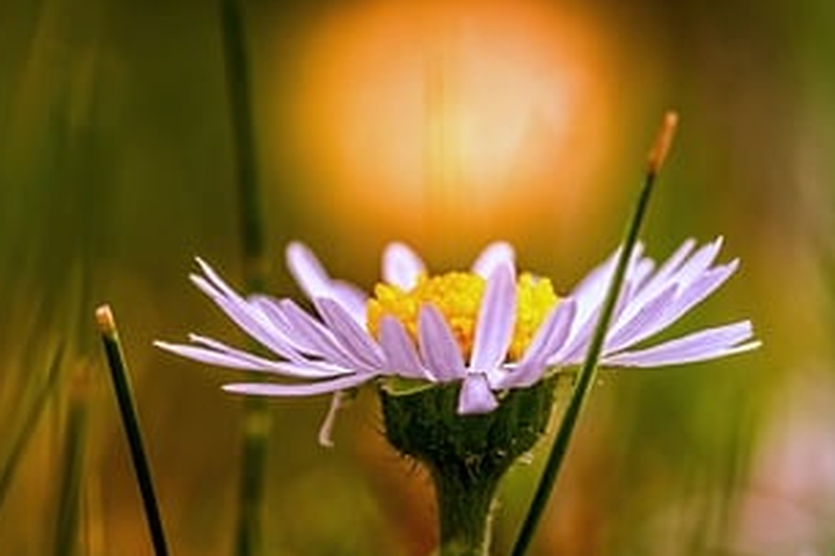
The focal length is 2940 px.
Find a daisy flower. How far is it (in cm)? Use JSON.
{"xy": [461, 327], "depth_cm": 12.4}
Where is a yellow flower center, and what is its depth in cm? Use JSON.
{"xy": [464, 308], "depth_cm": 12.2}
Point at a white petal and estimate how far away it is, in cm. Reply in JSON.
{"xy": [245, 360], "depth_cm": 11.0}
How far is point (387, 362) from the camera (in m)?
0.113
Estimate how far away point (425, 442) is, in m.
0.114
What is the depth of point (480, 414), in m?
0.113
